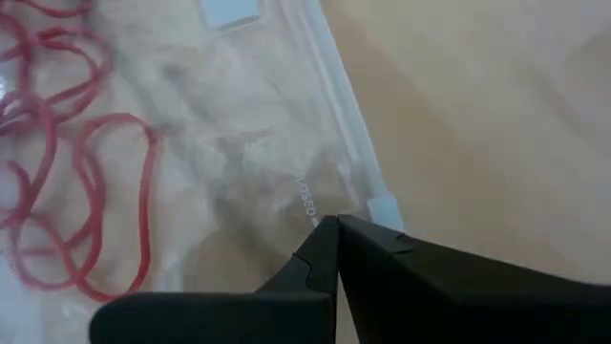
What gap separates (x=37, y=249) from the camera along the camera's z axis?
11.2 cm

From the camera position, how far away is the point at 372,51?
12.0 cm

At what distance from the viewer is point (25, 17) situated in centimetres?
12.4

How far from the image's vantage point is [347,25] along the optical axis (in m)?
0.122

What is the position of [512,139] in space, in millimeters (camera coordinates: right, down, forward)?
(76, -13, 114)

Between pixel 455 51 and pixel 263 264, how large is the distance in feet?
0.356

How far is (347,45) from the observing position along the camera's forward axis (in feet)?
0.396

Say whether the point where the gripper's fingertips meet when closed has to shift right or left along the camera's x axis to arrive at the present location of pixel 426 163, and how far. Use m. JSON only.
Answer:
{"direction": "right", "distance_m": 0.033}

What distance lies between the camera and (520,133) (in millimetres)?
114

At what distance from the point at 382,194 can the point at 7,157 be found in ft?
0.464

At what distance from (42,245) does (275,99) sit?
0.332 ft

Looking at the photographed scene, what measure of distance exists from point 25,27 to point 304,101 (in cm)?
11.6

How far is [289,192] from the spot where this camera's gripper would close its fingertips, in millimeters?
21

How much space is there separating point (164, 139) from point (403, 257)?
95 millimetres

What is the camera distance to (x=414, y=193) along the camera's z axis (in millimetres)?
112

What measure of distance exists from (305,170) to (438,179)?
0.049m

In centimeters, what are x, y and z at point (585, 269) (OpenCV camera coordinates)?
(9.7, 3.3, 10.7)

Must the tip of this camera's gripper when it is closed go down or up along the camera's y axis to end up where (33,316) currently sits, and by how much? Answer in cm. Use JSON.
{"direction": "down", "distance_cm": 3.2}

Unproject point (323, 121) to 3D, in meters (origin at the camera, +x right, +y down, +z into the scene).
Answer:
(0.006, -0.019, 0.115)

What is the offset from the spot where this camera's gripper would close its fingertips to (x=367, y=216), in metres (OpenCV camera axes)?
(0.011, -0.003, 0.001)

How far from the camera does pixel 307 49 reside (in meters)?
0.120

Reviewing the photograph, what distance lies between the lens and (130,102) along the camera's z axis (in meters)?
0.118
